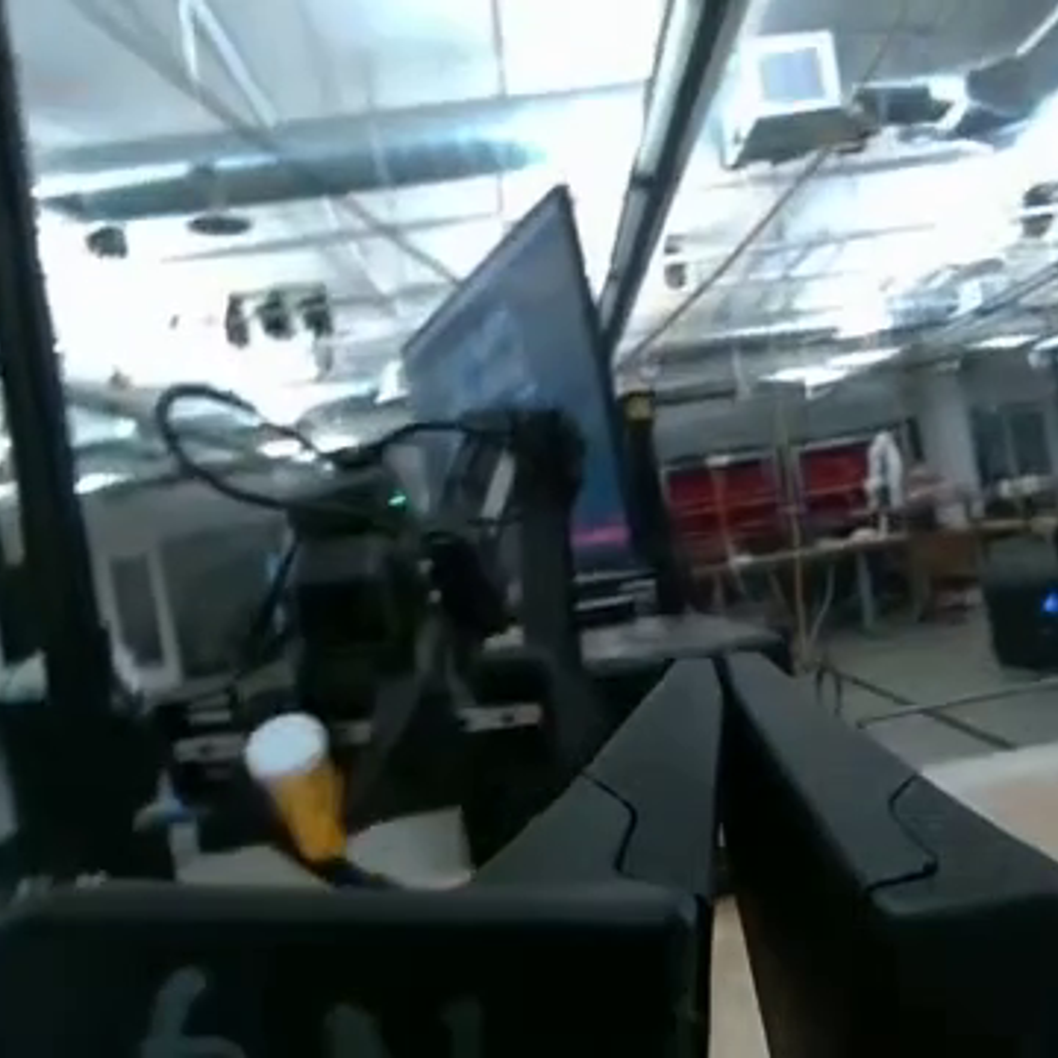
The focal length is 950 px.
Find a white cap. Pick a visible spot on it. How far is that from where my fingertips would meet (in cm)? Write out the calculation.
Where the fingertips would meet: pixel (721, 694), depth ≈ 10.9 cm
White cap: pixel (286, 747), depth ≈ 34.3 cm
Ahead = object depth - fingertip depth = 34.3 - 10.9 = 23.4 cm
Right of the fingertips ≈ -13.5 cm
Down from the fingertips ≈ 6.0 cm
Total distance = sqrt(ahead^2 + right^2 + down^2) = sqrt(23.4^2 + (-13.5)^2 + 6.0^2) = 27.7 cm
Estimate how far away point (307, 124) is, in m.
4.04
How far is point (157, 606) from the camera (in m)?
4.84
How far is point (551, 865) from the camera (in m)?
0.06
